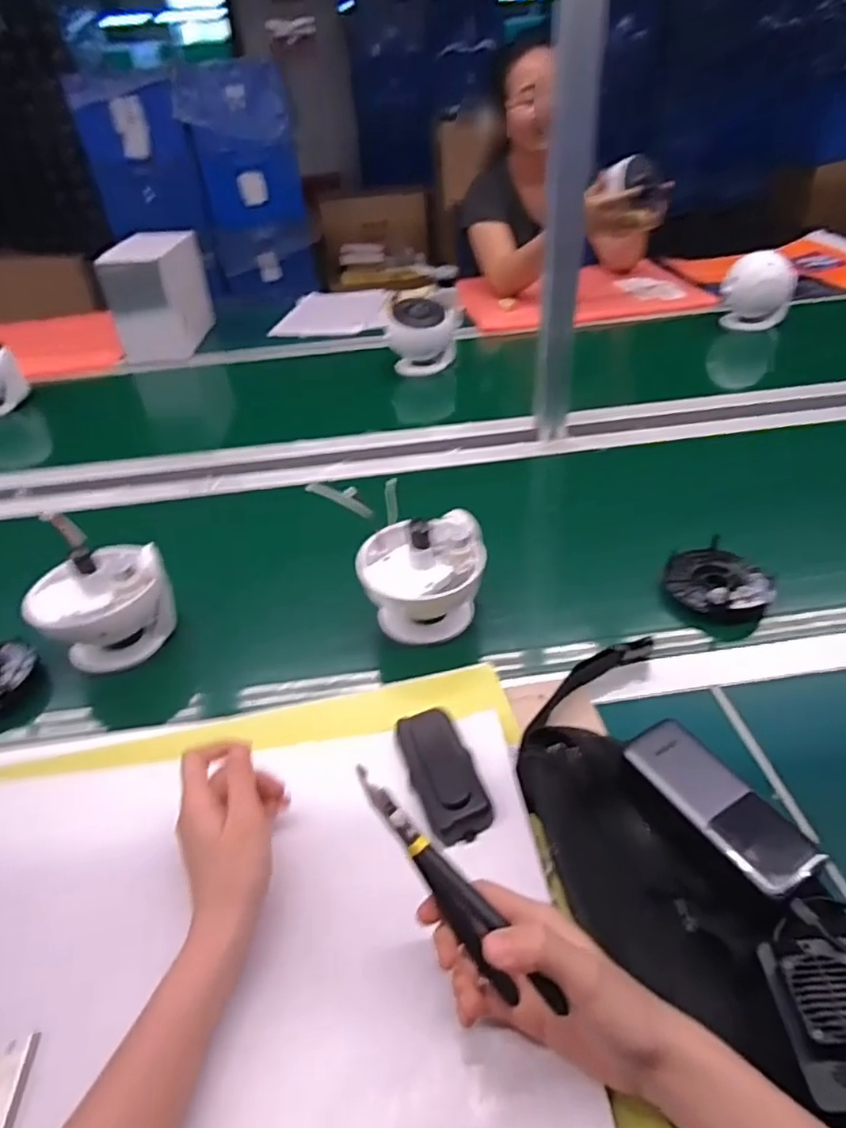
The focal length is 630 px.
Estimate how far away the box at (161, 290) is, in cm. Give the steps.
Edges: (139, 233), (177, 361)
Physical size ≈ 27.8 cm
Apparent size = √((177 - 139)² + (361 - 233)²) = 134 px
Distance = focal length × physical size / apparent size = 630 × 27.8 / 134 = 130.7 cm
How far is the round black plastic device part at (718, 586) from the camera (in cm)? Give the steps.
Edges: (672, 553), (760, 620)
Physical size ≈ 11.5 cm
Apparent size = √((760 - 672)² + (620 - 553)²) = 111 px
Distance = focal length × physical size / apparent size = 630 × 11.5 / 111 = 65.3 cm
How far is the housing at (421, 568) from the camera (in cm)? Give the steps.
Edges: (421, 519), (421, 645)
Physical size ≈ 12.5 cm
Apparent size = 645 - 519 = 126 px
Distance = focal length × physical size / apparent size = 630 × 12.5 / 126 = 62.5 cm
